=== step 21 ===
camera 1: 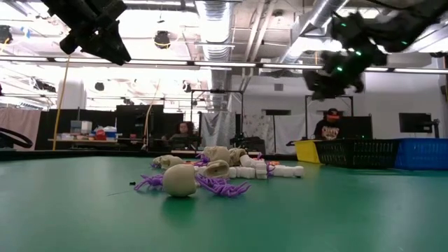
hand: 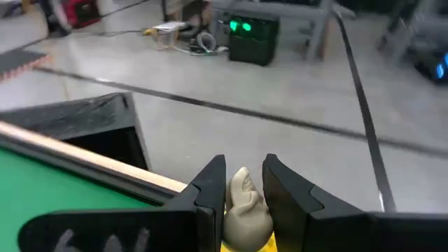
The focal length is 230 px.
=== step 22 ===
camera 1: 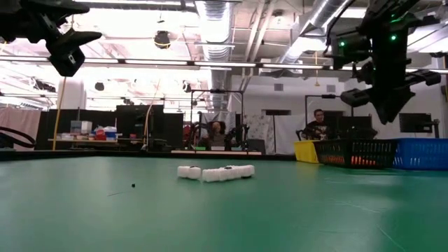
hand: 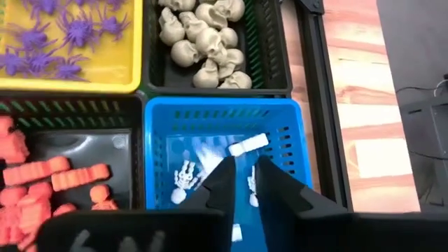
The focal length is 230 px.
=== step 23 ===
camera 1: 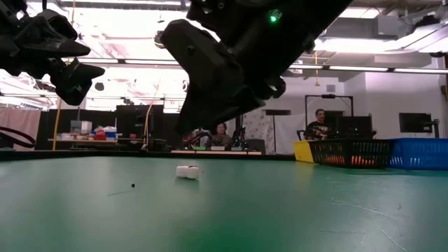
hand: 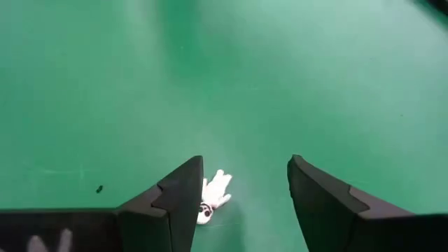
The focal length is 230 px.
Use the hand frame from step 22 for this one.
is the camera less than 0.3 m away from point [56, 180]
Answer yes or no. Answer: yes
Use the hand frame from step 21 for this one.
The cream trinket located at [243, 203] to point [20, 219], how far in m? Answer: My estimate is 0.32 m.
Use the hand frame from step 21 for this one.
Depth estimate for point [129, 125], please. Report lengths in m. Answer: I'd estimate 0.85 m.
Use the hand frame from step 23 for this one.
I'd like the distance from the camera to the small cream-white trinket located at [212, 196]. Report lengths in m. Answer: Its depth is about 0.14 m.
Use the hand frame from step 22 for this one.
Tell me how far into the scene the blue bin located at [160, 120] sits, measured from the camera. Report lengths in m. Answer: That's 0.16 m.
